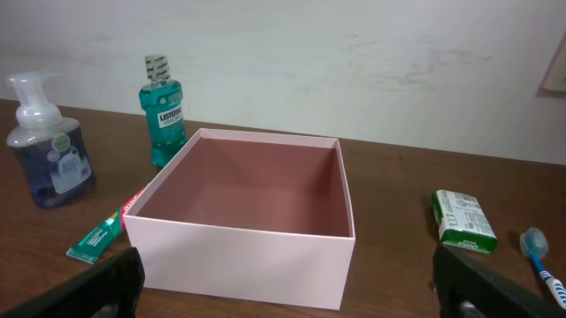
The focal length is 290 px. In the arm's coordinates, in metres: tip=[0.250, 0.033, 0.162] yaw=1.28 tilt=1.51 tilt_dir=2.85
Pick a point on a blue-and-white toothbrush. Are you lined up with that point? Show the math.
Blue-and-white toothbrush: at (533, 239)
Spot straight below the gripper: below the image
Gap right in the image ≈ 0.301 m
Gap up in the image ≈ 0.185 m
Image right, in the arm's axes = (cos(yaw), sin(yaw)) = (cos(1.28), sin(1.28)) = (0.287, 0.958)
Image up, in the arm's axes = (-sin(yaw), cos(yaw)) = (-0.958, 0.287)
Move = gap right × image right + gap up × image up = 0.301 × (0.287, 0.958) + 0.185 × (-0.958, 0.287) = (-0.091, 0.341) m
Target = tip + move = (0.250, 0.033) + (-0.091, 0.341) = (0.159, 0.374) m
Length of the move = √((-0.091)² + 0.341²) = 0.353 m
Lined up (within 0.02 m)? 0.353 ≥ 0.02, so no
